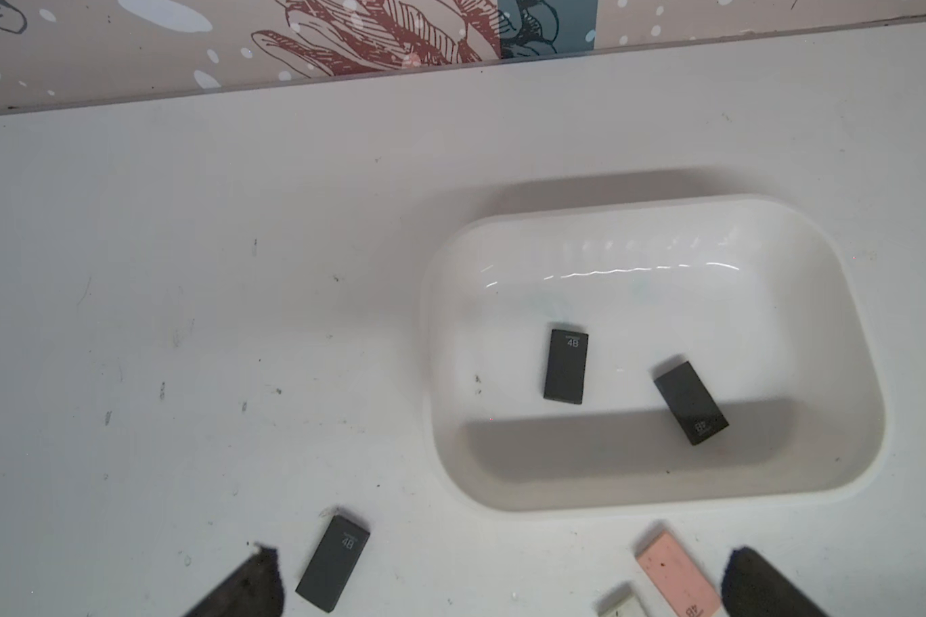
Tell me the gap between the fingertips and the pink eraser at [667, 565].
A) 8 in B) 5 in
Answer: A) 8 in
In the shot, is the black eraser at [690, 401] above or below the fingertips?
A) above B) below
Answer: A) above
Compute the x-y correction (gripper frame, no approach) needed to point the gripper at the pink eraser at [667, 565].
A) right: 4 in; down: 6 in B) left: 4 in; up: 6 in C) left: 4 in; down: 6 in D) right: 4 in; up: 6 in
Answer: A) right: 4 in; down: 6 in
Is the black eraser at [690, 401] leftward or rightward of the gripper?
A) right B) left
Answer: A) right
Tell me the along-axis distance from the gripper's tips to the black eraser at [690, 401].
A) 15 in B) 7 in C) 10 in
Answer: B) 7 in
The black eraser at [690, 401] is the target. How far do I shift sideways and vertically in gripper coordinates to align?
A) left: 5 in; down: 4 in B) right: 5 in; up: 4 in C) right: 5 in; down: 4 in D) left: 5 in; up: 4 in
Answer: C) right: 5 in; down: 4 in
